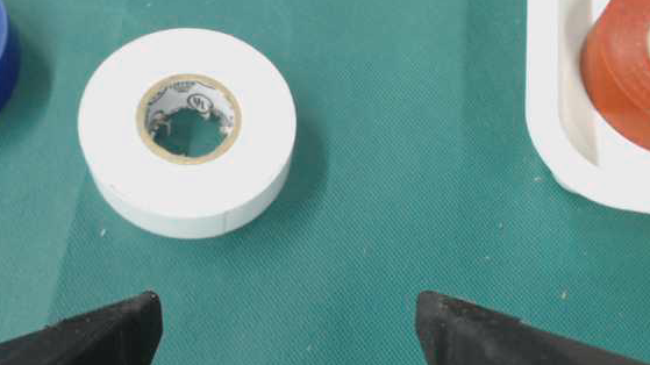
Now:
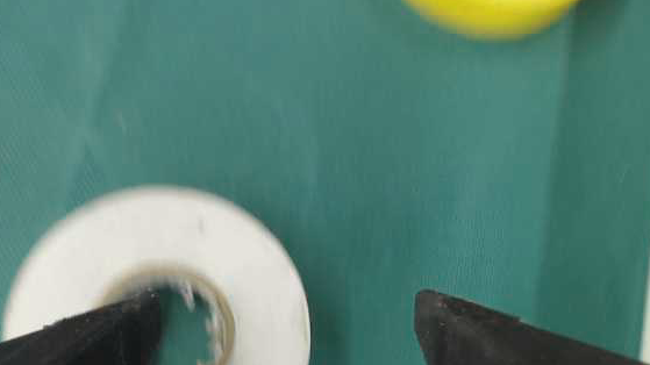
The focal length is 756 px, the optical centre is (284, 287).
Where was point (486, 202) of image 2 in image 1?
[421, 42]
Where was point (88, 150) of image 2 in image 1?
[127, 26]
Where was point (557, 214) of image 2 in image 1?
[475, 47]
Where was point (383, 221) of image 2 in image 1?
[345, 58]
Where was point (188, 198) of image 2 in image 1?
[202, 31]
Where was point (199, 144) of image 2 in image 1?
[206, 18]
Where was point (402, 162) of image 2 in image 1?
[356, 20]
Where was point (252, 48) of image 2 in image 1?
out of view
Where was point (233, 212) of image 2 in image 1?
[234, 38]
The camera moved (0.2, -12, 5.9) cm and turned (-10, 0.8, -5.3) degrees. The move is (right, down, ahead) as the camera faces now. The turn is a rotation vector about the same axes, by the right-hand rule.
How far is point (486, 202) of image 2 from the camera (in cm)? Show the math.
Same point in image 1: (421, 42)
Lens distortion: small
With the camera's turn undone = (421, 42) rotated by (10, -0.8, 5.3) degrees = (450, -98)
Parallax in y = -98 - 202 = -300 px
Pixels from centre = -98 - 287 = -385 px
Depth = (focal length × move down - pixels from centre × move ahead) / parallax = (756 × (-12) - (-385) × 5.9) / (-300) = (-9072 - (-2271.5)) / (-300) = -6800.5 / (-300) = 22.7 cm
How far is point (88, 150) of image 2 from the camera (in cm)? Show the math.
Same point in image 1: (127, 26)
Lens distortion: small
With the camera's turn undone = (127, 26) rotated by (10, -0.8, 5.3) degrees = (136, -149)
Parallax in y = -149 - 150 = -299 px
Pixels from centre = -149 - 287 = -436 px
Depth = (focal length × move down - pixels from centre × move ahead) / parallax = (756 × (-12) - (-436) × 5.9) / (-299) = (-9072 - (-2572.4)) / (-299) = -6499.6 / (-299) = 21.7 cm
